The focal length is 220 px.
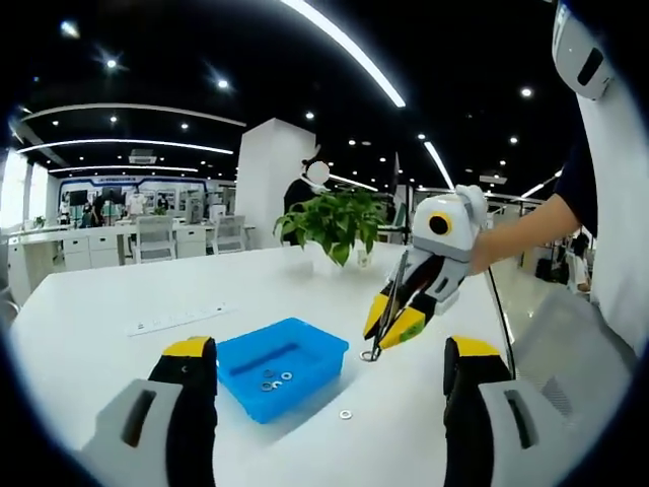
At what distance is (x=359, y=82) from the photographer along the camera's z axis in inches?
91.96

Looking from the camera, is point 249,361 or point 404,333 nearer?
point 404,333

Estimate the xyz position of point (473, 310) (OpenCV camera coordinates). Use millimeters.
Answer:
(399, 184, 474)

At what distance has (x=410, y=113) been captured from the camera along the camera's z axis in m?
2.92

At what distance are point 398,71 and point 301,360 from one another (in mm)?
3036

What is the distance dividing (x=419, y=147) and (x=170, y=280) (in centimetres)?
504.3

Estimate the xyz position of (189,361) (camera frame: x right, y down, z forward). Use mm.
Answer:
(-59, 50, 67)

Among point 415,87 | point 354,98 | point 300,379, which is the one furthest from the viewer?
point 354,98

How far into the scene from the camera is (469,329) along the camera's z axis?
1.257 ft

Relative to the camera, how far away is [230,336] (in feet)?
1.12

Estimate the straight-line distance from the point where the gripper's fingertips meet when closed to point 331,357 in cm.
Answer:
16.4

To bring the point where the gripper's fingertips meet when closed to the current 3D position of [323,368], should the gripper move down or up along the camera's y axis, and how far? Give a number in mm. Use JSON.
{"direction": "down", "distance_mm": 102}

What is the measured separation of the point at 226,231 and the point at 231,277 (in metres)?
2.31

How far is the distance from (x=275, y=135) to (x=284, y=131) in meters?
0.23

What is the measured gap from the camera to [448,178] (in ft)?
15.73

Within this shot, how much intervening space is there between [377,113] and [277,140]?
69.08 inches

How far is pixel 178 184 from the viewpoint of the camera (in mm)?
4776

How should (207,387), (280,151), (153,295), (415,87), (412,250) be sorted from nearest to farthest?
(207,387), (412,250), (153,295), (415,87), (280,151)

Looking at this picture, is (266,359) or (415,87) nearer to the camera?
(266,359)

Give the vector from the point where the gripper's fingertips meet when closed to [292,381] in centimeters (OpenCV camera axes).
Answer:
(-4.3, 9.2, 8.2)

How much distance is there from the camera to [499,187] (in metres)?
4.26

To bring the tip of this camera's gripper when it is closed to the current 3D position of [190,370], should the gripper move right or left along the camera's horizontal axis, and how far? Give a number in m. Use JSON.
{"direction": "left", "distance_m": 0.059}

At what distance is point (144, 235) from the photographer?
1633 millimetres

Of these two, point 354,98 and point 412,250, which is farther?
point 354,98

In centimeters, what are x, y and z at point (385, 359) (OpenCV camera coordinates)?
(9.5, 19.2, 31.2)

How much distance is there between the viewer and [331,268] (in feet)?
2.98

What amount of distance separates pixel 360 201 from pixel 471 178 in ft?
18.02
